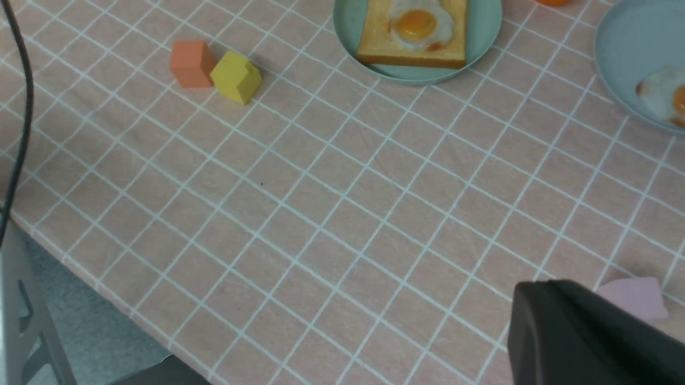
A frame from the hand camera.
Should the orange block at pixel (193, 62) be slid right or left to be centred horizontally, assuming the camera doesn't move? Right
Is the yellow block at pixel (236, 76) too wide for gripper fingers that max out at 3.4 in? True or false? False
Is the orange block at pixel (193, 62) narrow enough to fit between gripper fingers that open to 3 in? True or false? True
